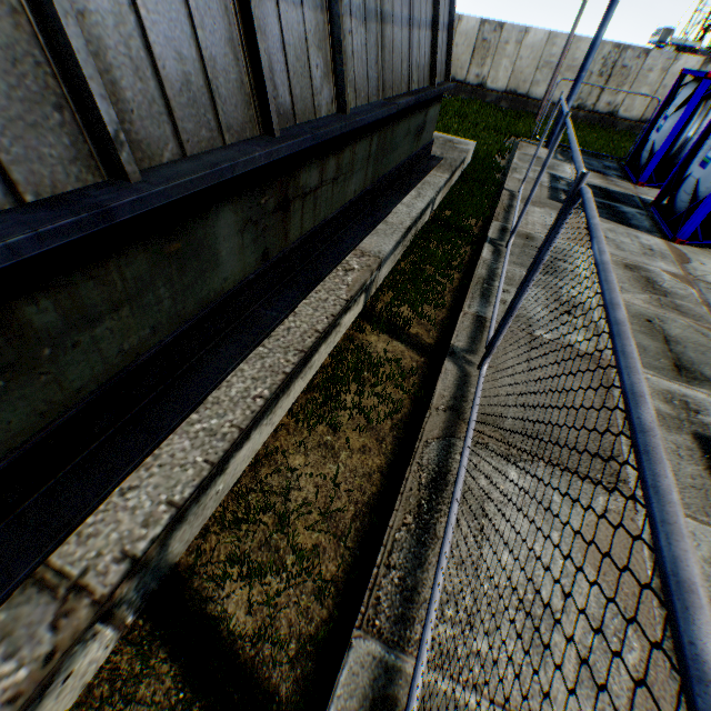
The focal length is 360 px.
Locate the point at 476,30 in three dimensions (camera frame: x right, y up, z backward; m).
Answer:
(6.69, 18.04, -19.73)

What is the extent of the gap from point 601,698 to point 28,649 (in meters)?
3.22

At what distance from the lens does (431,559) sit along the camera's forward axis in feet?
8.77

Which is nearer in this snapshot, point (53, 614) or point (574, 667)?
point (53, 614)

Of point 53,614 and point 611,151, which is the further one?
point 611,151

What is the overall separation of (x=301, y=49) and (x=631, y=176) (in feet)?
47.9

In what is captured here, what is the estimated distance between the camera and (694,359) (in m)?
5.05

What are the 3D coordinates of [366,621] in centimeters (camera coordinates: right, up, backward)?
(7, -175, -234)

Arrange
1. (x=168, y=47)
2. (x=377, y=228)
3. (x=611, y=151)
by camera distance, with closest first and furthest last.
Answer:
(x=168, y=47)
(x=377, y=228)
(x=611, y=151)

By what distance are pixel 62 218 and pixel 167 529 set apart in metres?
1.77

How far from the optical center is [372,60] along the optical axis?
14.8 feet

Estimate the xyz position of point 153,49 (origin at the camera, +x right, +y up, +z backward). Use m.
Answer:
(-1.14, 1.72, -2.00)

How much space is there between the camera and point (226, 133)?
2586 mm

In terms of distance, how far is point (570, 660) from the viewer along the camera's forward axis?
2.34m

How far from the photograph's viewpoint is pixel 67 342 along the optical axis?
6.56ft

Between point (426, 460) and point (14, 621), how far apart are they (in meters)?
2.80

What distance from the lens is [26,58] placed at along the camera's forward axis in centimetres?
152

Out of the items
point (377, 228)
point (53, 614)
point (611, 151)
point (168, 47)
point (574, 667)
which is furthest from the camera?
point (611, 151)

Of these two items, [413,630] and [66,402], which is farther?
[413,630]

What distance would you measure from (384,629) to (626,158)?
20.0m

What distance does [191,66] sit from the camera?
2234 millimetres

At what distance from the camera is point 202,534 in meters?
2.67

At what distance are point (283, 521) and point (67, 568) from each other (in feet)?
4.50
